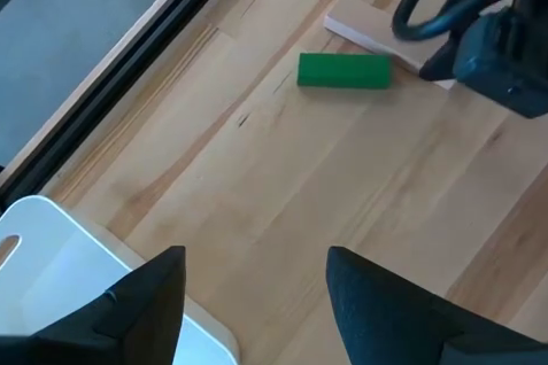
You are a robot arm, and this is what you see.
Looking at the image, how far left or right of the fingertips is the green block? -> right: 7 cm
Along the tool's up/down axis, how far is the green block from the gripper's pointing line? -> up: 5 cm
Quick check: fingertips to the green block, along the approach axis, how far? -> 24 cm
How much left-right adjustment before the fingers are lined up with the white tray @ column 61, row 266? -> left: 16 cm
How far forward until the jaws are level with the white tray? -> 19 cm
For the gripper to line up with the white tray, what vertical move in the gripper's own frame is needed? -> down: 11 cm
